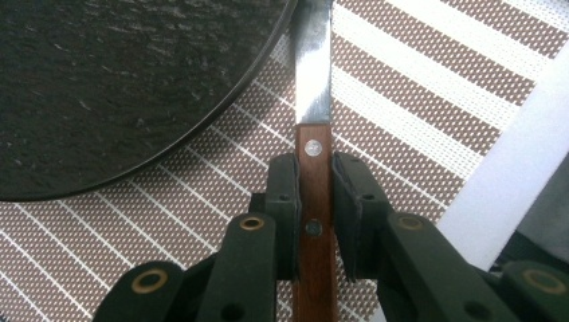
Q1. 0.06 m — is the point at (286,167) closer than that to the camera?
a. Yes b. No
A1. b.

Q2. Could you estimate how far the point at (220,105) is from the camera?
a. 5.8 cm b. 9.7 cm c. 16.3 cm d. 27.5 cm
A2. b.

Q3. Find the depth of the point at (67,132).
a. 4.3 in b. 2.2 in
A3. a.

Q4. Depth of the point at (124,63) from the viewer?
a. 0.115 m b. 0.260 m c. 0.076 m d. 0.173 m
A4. a.

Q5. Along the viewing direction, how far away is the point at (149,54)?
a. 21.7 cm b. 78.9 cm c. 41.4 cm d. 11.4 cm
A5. d.

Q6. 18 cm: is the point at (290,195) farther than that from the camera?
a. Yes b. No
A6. b.

